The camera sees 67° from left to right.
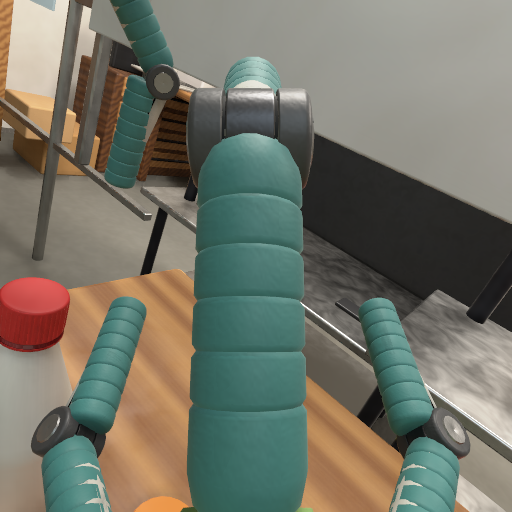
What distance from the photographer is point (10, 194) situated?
6.849 ft

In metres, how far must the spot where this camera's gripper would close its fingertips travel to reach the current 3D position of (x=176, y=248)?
2.15

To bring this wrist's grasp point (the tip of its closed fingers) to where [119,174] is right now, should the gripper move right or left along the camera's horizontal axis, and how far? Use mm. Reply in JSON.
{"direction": "left", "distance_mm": 60}

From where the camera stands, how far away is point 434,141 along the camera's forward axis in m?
0.59

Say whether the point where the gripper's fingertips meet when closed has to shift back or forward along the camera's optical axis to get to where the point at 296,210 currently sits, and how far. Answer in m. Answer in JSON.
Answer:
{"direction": "back", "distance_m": 0.085}

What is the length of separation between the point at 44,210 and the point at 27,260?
243 mm

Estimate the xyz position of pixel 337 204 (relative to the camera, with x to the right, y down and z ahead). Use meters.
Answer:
(0.294, -0.186, 1.406)

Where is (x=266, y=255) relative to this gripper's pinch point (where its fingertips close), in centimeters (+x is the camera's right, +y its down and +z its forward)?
(0.2, 0.0, -8.9)

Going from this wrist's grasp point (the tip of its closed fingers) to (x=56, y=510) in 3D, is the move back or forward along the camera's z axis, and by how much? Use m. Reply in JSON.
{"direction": "back", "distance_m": 0.042}

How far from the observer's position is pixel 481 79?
547mm

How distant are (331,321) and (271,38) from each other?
620mm

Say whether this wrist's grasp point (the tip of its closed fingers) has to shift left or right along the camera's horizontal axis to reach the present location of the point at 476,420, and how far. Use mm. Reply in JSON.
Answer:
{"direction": "right", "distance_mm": 289}

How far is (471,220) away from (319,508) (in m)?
1.10

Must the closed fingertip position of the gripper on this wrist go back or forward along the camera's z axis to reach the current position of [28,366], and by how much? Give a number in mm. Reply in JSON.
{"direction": "forward", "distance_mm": 28}

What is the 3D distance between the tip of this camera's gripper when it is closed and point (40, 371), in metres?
0.11

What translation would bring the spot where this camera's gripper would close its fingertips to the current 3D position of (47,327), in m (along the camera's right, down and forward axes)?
(-0.082, 0.029, 0.023)

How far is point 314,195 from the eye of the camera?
1456 mm

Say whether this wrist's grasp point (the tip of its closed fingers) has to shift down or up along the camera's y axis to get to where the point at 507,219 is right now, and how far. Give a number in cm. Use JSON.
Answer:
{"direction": "up", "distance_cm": 5.1}

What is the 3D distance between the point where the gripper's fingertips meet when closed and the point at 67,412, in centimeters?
7.3

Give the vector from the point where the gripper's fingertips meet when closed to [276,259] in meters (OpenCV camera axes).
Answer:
(0.003, 0.001, -0.089)
